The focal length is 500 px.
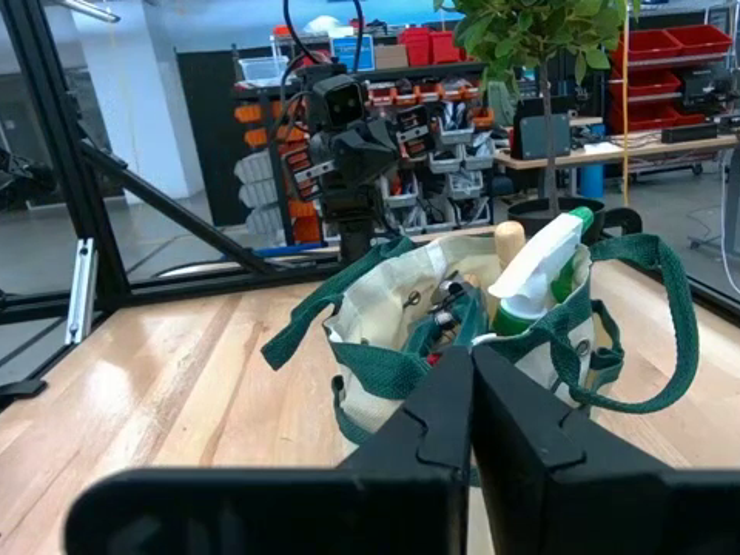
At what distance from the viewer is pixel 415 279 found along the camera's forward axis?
326mm

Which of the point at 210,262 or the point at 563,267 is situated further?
the point at 210,262

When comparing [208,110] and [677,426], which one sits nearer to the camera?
[677,426]

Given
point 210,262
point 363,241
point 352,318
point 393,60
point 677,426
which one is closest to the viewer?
point 352,318

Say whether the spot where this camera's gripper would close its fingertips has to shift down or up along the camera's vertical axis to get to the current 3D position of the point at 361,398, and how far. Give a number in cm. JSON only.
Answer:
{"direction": "down", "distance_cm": 3.3}

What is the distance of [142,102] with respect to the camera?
4.447 meters

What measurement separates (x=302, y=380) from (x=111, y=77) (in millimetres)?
4812

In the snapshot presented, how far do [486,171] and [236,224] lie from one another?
2137 mm

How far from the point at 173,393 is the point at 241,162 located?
8.516 feet

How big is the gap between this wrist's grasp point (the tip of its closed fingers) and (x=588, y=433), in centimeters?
4.4

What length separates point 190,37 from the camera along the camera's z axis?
13.785 ft

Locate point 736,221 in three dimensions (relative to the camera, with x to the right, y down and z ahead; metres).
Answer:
(1.988, -0.307, 2.538)

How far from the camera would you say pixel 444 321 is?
28.4 cm

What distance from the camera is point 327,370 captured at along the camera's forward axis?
500 mm

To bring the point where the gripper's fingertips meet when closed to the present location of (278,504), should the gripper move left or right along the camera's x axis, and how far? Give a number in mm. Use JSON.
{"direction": "left", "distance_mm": 28}

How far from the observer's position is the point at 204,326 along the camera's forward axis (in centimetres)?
65.9

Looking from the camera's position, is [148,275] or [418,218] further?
[418,218]

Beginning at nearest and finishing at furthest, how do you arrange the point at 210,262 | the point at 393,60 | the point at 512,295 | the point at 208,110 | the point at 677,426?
the point at 512,295
the point at 677,426
the point at 210,262
the point at 393,60
the point at 208,110

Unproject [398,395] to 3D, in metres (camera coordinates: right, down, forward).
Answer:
(0.012, 0.048, 0.203)

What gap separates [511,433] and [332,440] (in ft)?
1.124

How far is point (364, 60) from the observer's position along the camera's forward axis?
87.78 inches

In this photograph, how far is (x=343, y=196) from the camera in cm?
71.4

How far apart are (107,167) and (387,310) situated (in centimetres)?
55.6

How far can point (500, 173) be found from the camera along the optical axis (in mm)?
2472

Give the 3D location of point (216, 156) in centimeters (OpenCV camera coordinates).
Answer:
(-107.4, -85.5, 368.1)

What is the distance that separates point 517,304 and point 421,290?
85 millimetres

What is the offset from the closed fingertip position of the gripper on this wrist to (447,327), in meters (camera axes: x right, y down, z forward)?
(0.023, 0.009, 0.174)
